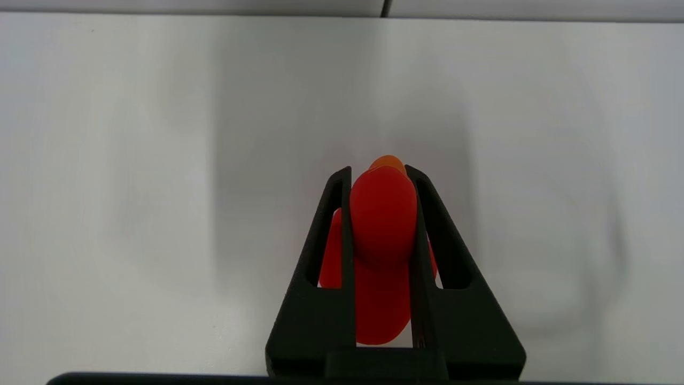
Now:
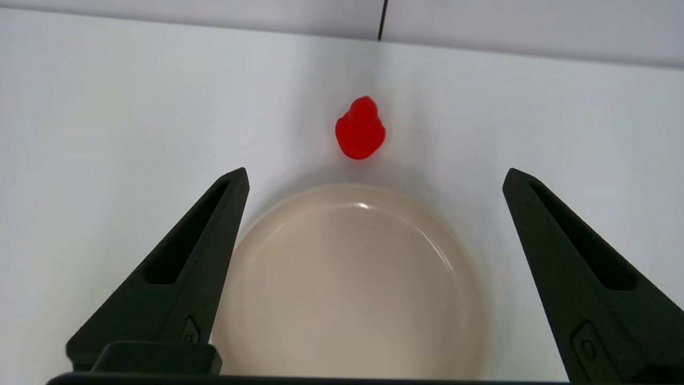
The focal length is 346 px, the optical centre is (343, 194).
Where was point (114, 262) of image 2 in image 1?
out of view
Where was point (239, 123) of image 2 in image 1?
[109, 218]
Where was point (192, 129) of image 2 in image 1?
out of view
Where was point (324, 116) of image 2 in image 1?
[307, 178]
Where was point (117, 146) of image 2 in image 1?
out of view
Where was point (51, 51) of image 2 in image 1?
out of view
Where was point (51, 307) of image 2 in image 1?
out of view
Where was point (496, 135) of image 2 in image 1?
[660, 177]
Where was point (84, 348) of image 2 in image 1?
on the gripper
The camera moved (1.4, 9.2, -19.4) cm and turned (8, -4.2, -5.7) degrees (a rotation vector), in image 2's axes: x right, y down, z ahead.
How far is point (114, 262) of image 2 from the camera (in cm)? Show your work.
In image 1: out of view, so can't triangulate
Depth ≈ 30.0 cm
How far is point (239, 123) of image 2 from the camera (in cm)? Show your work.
In image 1: (109, 218)
Lens distortion: small
Without the rotation = (109, 218) rotated by (-8, 4.2, 5.7) degrees = (138, 243)
Disparity in y = 243 - 123 = 120 px
Pixels from centre = 243 - 194 = 49 px
Depth = (focal length × move down - pixels from centre × move ahead) / disparity = (346 × 9.2 - 49 × (-19.4)) / 120 = (3183.2 - (-950.6)) / 120 = 4133.8 / 120 = 34.4 cm
